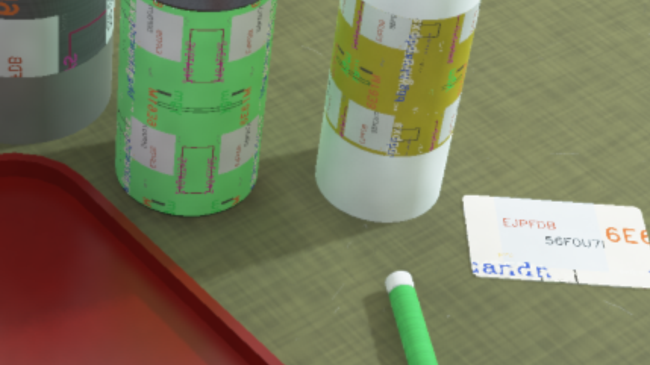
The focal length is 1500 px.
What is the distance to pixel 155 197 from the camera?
0.669 m

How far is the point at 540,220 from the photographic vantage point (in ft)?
2.308

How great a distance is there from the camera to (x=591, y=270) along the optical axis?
2.238 feet

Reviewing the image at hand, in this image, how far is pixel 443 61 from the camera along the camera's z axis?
635mm

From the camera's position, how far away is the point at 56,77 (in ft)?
2.246

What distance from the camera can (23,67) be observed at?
67.4cm

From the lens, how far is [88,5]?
26.42 inches
